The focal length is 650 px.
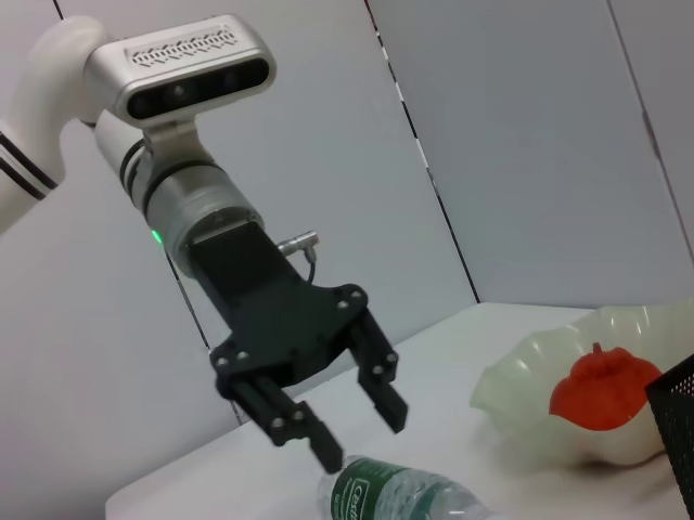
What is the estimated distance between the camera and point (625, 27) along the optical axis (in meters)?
0.620

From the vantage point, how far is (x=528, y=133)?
797mm

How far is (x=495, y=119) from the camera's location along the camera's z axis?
842 mm

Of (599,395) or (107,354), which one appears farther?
(107,354)

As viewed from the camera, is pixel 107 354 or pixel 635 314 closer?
pixel 635 314

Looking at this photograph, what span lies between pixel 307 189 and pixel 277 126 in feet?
0.328

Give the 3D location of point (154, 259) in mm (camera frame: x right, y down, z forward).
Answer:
(-274, -3, 902)

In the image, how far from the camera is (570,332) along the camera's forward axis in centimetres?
61.0

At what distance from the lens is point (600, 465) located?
0.478 metres

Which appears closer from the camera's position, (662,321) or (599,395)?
(599,395)

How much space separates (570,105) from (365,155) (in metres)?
0.353

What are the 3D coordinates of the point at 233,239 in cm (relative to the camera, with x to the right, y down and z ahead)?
(-7.5, -1.3, 40.9)

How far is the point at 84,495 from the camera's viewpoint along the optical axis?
866mm

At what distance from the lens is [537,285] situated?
0.903 m

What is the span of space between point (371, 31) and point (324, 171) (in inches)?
8.94

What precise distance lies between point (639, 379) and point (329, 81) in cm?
66.4

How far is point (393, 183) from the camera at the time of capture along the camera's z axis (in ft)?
3.321

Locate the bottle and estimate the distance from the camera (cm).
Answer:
(401, 499), 42.3 cm
